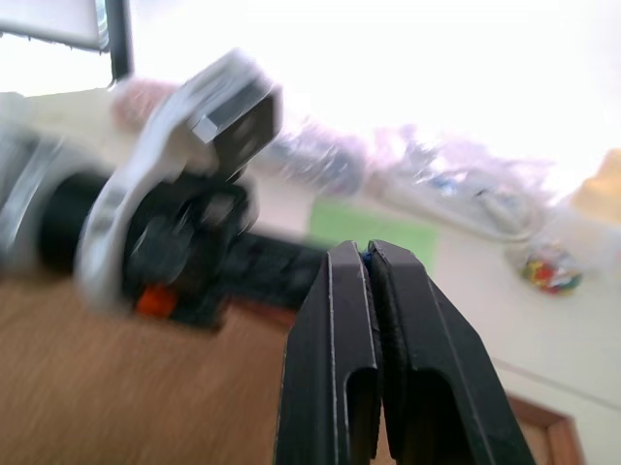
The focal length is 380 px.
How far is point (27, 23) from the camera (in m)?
0.91
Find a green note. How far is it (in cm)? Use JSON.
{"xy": [326, 227], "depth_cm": 41.7}
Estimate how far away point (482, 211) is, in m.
0.44
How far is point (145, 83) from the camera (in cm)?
56.4
